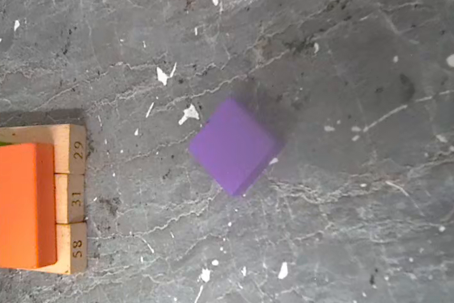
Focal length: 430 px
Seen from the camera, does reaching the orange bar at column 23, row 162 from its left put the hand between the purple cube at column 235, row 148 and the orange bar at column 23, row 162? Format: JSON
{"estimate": "no"}
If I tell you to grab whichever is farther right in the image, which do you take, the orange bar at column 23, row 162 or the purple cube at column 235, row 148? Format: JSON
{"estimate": "the purple cube"}
